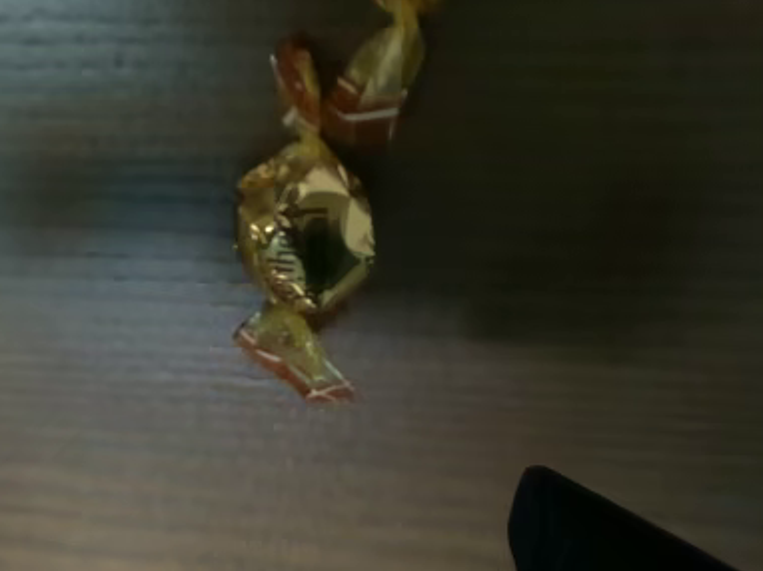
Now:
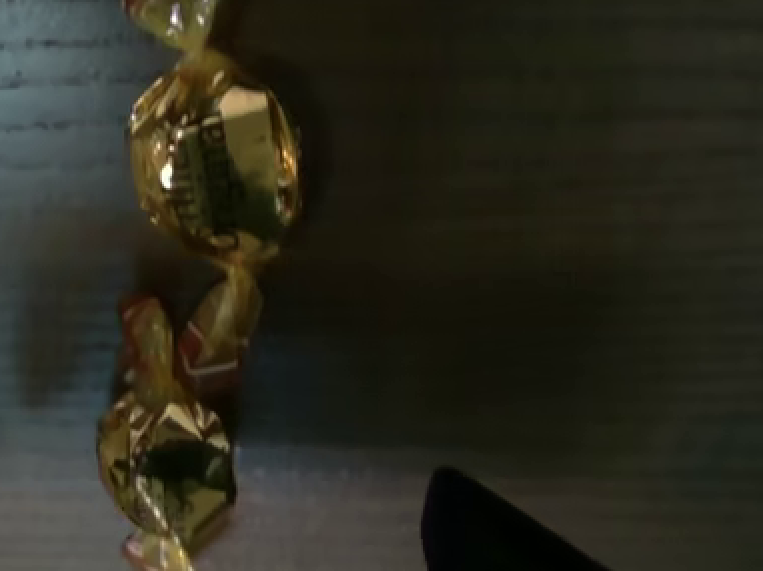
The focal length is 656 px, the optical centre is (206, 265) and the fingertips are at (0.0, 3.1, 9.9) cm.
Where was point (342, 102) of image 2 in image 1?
out of view
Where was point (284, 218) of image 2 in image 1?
out of view
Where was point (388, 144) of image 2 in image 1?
out of view
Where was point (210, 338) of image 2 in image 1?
[374, 81]
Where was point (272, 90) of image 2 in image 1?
out of view
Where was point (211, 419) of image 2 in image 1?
[355, 183]
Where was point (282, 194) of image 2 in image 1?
out of view
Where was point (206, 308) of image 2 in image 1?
[363, 58]
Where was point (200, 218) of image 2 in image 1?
out of view
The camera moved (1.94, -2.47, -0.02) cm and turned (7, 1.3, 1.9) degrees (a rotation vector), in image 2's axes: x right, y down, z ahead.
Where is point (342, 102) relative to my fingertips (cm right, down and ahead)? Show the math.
In image 1: out of view, so can't triangulate
Depth ≈ 9.1 cm
Right of the camera = (x − centre x) × depth / focal length = (342 − 206) × 9.1 / 656 = 1.9 cm
Down from the camera = (y − centre y) × depth / focal length = (102 − 265) × 9.1 / 656 = -2.3 cm
Offset = (right, down, depth) − fingertips = (1.9, -2.3, 9.1) − (0.0, 3.1, 9.9) = (1.9, -5.4, -0.8) cm
Would closing now pinch that exact spot? no
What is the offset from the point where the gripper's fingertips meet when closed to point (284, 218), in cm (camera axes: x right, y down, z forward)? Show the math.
In image 1: out of view, so can't triangulate
Depth ≈ 8.5 cm
Right of the camera = (x − centre x) × depth / focal length = (284 − 206) × 8.5 / 656 = 1.0 cm
Down from the camera = (y − centre y) × depth / focal length = (218 − 265) × 8.5 / 656 = -0.6 cm
Offset = (right, down, depth) − fingertips = (1.0, -0.6, 8.5) − (0.0, 3.1, 9.9) = (1.0, -3.7, -1.4) cm
Would closing now pinch that exact spot? no
